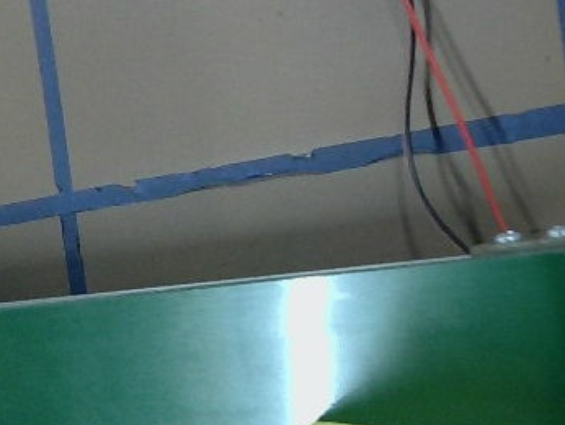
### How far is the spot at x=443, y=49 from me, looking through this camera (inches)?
9.6 inches

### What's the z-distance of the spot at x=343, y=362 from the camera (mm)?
194 millimetres

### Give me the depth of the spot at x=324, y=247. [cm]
27.4 centimetres

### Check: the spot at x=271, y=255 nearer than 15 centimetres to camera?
No

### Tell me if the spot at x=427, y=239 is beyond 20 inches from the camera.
No

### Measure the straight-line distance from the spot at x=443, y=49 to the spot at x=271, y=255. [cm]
9.8 centimetres

